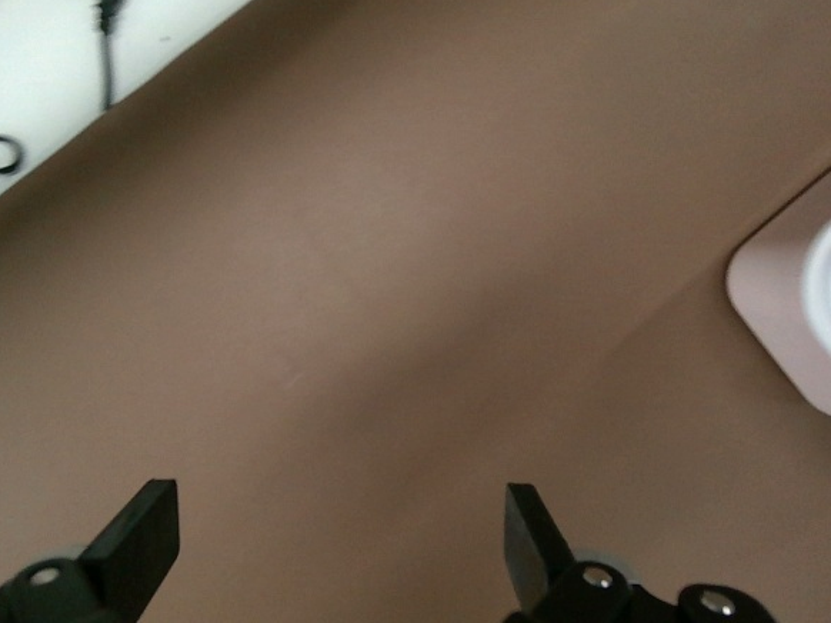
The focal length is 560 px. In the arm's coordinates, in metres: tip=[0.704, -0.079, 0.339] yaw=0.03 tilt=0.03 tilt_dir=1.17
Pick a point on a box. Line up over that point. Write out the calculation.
Box: at (790, 313)
Spot straight below the gripper: (362, 334)
Gap right in the image ~ 0.326 m
Gap up in the image ~ 0.021 m
Image right, in the arm's axes = (cos(yaw), sin(yaw)) = (cos(0.03), sin(0.03)) = (1.000, 0.030)
Image up, in the arm's axes = (-sin(yaw), cos(yaw)) = (-0.030, 1.000)
Move = gap right * image right + gap up * image up = 0.326 * (1.000, 0.030) + 0.021 * (-0.030, 1.000) = (0.325, 0.031) m
Goal = tip + move = (0.704, -0.079) + (0.325, 0.031) = (1.029, -0.048) m
Length of the move = sqrt(0.325**2 + 0.031**2) = 0.326 m
Lined up already (within 0.02 m)? 0.326 >= 0.02, so no
